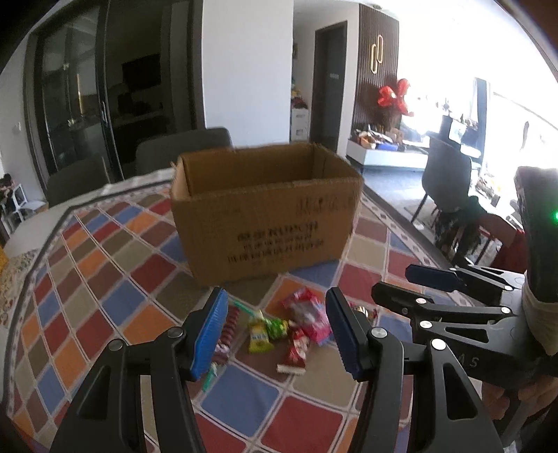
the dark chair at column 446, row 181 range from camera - 99.7 centimetres
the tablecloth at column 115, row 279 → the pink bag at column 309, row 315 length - 32.0 centimetres
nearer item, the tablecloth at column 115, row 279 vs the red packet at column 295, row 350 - The red packet
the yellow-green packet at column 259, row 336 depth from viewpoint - 22.6 centimetres
